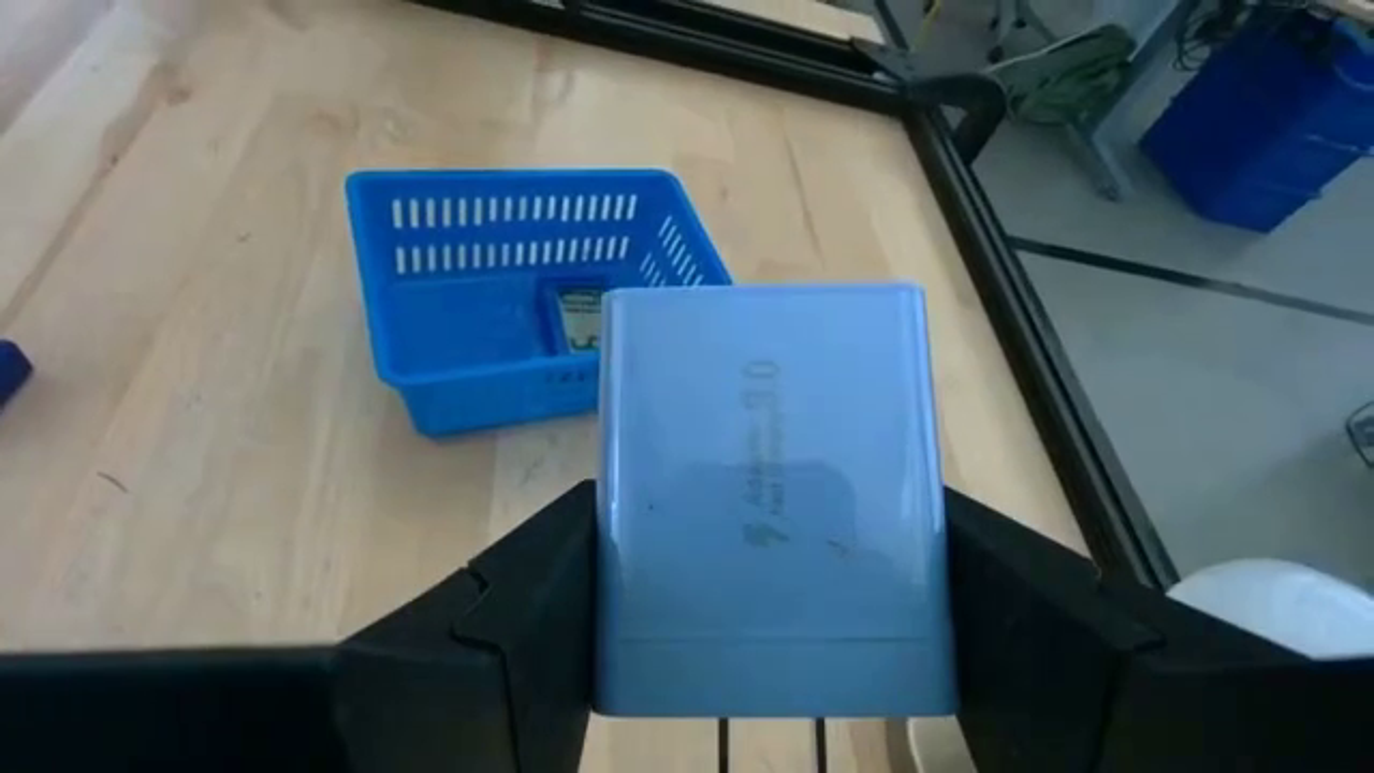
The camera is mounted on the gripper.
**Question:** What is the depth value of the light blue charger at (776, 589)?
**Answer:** approx. 81 mm

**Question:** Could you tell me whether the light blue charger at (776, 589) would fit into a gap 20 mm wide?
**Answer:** no

